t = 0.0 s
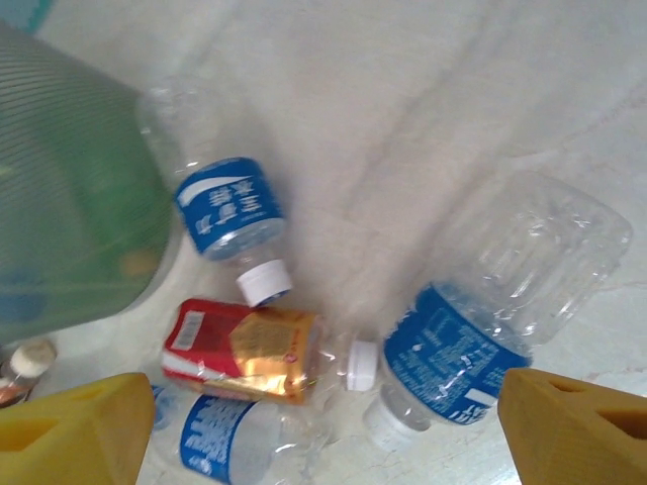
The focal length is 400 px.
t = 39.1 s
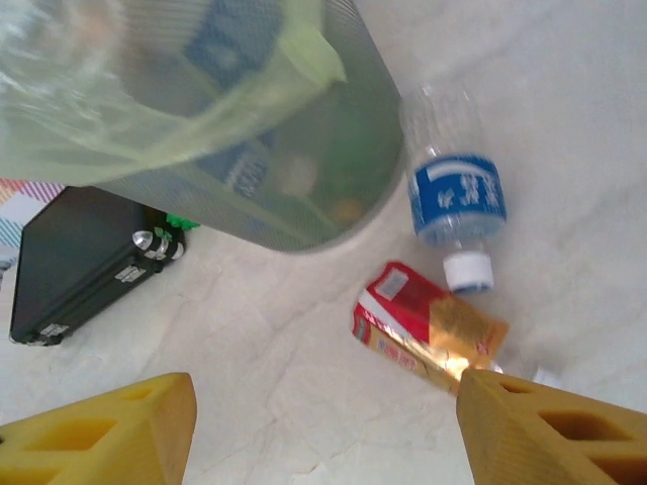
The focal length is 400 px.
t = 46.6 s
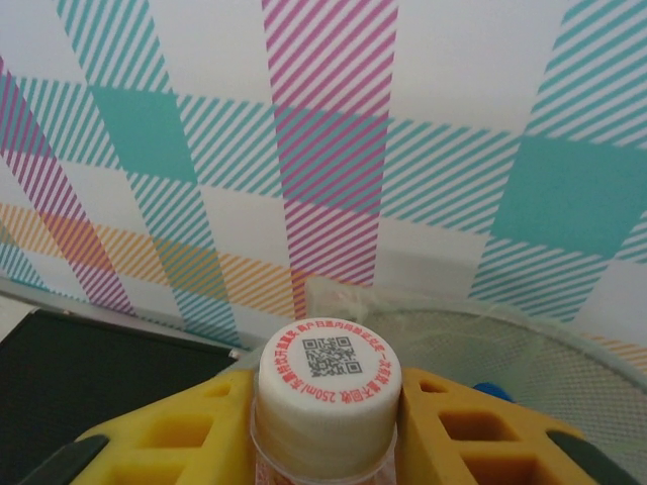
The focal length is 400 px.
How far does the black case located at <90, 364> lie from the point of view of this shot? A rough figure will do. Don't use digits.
forty-five centimetres

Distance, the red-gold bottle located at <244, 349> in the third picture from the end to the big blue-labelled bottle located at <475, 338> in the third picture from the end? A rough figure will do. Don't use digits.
thirteen centimetres

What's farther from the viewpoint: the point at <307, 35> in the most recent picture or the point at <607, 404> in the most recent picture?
the point at <307, 35> in the most recent picture

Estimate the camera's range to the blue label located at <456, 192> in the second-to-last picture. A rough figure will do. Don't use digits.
twenty-six centimetres

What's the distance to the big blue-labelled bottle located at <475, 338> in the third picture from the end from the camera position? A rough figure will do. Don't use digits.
eighteen centimetres

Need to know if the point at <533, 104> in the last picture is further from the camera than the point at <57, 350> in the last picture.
no

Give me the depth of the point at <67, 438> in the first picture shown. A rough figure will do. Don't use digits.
six centimetres

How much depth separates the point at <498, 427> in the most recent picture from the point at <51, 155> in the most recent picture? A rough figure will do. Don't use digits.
thirty-five centimetres

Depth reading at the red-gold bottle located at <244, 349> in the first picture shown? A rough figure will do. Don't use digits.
twenty-three centimetres

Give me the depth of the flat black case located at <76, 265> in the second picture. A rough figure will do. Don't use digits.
fifty centimetres

